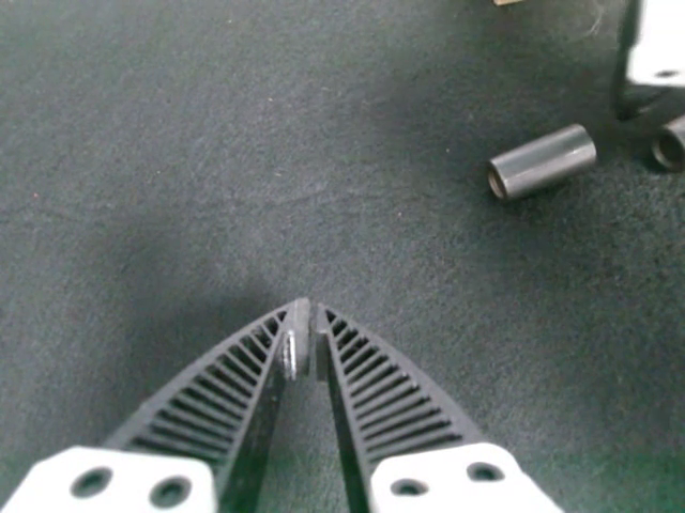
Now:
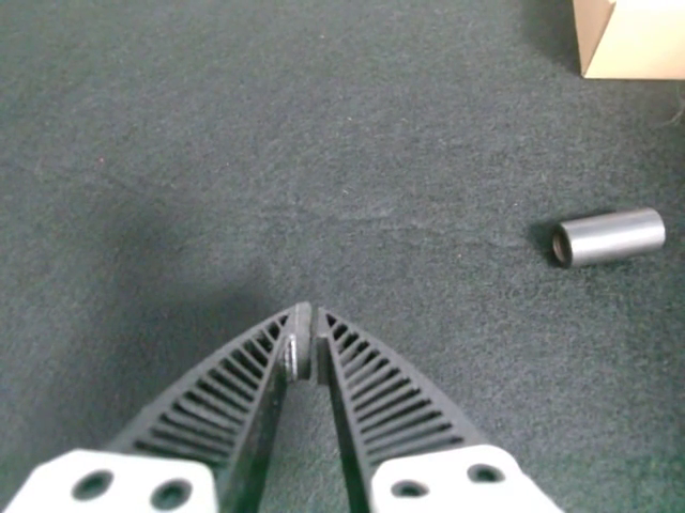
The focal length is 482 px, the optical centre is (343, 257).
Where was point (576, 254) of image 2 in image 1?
[510, 189]
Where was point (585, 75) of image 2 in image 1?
[498, 2]
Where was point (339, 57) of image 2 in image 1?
[251, 38]
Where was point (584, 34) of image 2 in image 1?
out of view
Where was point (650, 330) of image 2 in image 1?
[598, 248]
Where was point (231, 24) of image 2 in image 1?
[139, 28]
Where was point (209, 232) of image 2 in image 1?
[151, 244]
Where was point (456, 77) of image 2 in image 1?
[369, 33]
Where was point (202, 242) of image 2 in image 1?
[147, 255]
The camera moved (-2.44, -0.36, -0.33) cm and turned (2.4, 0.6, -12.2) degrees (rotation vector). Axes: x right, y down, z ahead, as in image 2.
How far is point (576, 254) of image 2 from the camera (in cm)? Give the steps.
Match in image 1: (510, 189)
Lens distortion: small
With the camera's turn undone = (510, 189) rotated by (-2.4, -0.6, 12.2) degrees = (512, 245)
Disparity in x = 512 - 576 = -64 px
Pixels from centre = 512 - 343 = 169 px
Depth = (focal length * move right - pixels from centre * move ahead) / disparity = (482 * (-2.44) - 169 * (-0.33)) / (-64) = (-1176.08 - (-55.77)) / (-64) = -1120.31 / (-64) = 17.5 cm
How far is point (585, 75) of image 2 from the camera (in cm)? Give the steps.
Match in image 1: (498, 2)
Lens distortion: small
With the camera's turn undone = (498, 2) rotated by (-2.4, -0.6, 12.2) degrees = (537, 65)
Disparity in x = 537 - 585 = -48 px
Pixels from centre = 537 - 343 = 194 px
Depth = (focal length * move right - pixels from centre * move ahead) / disparity = (482 * (-2.44) - 194 * (-0.33)) / (-48) = (-1176.08 - (-64.02)) / (-48) = -1112.06 / (-48) = 23.2 cm
